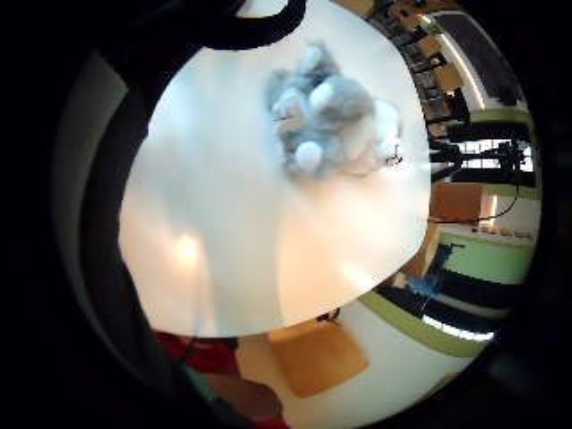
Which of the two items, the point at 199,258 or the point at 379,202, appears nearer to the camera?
the point at 199,258

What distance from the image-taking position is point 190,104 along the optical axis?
84mm

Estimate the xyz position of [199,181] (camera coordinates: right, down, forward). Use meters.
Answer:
(-0.076, -0.020, 0.098)

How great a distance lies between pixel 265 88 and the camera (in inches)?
4.15

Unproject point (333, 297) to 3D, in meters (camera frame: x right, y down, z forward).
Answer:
(0.061, 0.133, 0.166)

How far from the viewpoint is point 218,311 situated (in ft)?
0.376

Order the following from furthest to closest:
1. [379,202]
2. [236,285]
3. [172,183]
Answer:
[379,202] → [236,285] → [172,183]

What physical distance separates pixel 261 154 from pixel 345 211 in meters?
0.112

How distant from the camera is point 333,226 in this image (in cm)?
14.9

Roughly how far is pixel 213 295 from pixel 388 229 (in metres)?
0.263

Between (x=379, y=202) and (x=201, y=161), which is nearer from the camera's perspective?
(x=201, y=161)

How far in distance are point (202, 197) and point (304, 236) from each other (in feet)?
0.339

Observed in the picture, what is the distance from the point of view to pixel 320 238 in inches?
5.70

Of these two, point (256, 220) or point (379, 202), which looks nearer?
point (256, 220)

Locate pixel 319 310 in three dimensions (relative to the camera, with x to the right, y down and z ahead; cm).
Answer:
(4.1, 15.1, 16.1)

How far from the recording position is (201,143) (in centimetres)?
9.5

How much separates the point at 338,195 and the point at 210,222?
0.133 meters

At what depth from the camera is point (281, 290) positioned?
0.136 metres

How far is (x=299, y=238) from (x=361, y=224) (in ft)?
0.299

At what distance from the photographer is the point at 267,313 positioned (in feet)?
0.440

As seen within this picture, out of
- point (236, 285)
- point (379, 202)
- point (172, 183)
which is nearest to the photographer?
point (172, 183)

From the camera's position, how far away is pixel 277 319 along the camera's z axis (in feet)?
0.461
